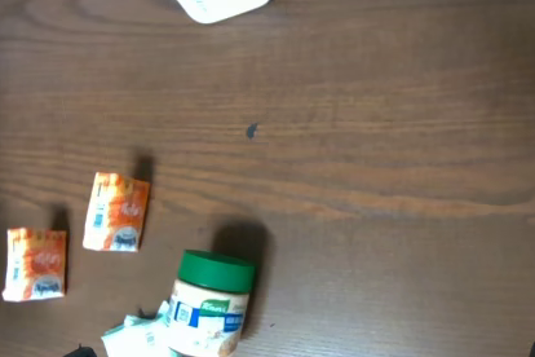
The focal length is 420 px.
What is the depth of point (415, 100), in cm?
37.5
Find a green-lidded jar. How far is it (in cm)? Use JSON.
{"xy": [216, 276], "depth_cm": 35.0}
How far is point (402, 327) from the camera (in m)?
0.364
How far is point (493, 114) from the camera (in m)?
0.355
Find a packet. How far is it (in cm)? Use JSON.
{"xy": [116, 212], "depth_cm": 40.5}
